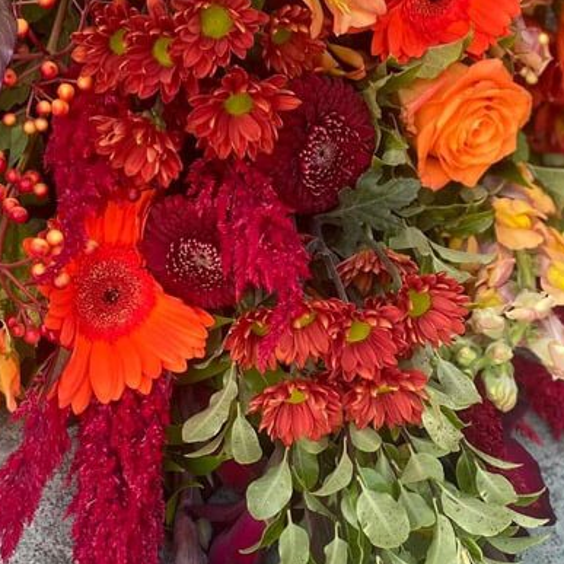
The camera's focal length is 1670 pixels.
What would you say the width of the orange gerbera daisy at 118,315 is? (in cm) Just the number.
10.2
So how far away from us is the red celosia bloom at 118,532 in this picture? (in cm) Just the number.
87.6
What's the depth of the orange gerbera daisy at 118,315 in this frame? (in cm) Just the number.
88.8
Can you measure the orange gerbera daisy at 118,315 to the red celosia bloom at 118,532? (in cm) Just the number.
11.4
